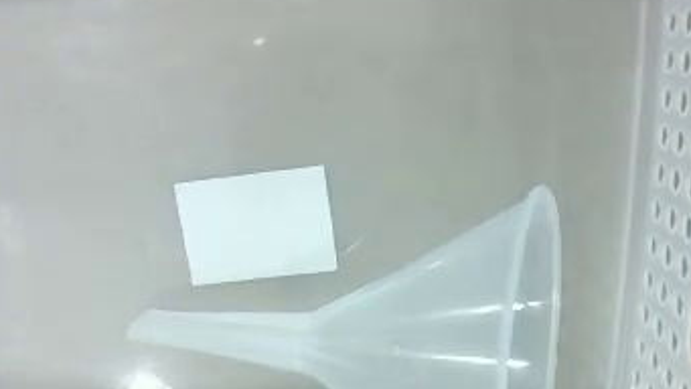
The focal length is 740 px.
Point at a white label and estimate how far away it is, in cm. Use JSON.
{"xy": [256, 223], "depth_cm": 23.8}
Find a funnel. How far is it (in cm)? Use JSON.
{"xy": [450, 351], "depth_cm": 24.0}
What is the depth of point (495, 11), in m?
0.224
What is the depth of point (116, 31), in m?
0.216
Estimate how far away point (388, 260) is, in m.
0.245
